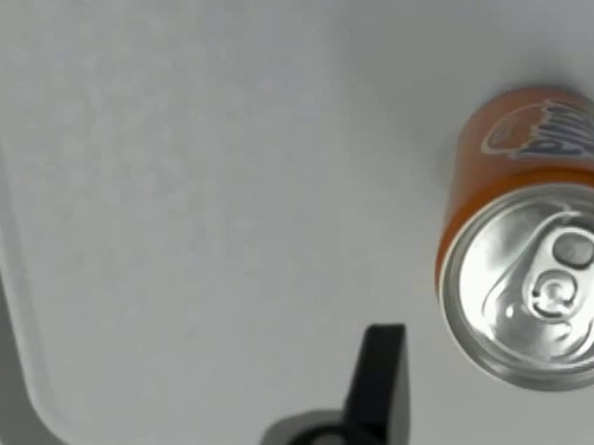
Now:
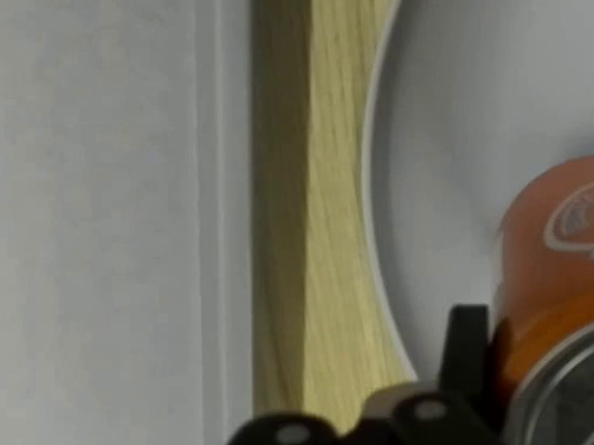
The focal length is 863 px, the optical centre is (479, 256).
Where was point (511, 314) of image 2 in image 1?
moved
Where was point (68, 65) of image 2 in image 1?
out of view
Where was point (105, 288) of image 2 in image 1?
out of view
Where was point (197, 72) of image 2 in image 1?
out of view
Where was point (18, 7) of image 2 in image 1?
out of view
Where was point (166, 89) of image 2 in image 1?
out of view
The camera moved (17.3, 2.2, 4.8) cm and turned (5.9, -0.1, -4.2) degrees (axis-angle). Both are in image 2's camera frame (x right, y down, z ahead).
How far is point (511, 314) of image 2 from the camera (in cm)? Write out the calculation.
In image 1: it moved, so can't triangulate
Depth ~ 15.2 cm
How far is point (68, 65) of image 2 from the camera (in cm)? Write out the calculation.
In image 1: out of view, so can't triangulate
Depth ~ 24.0 cm
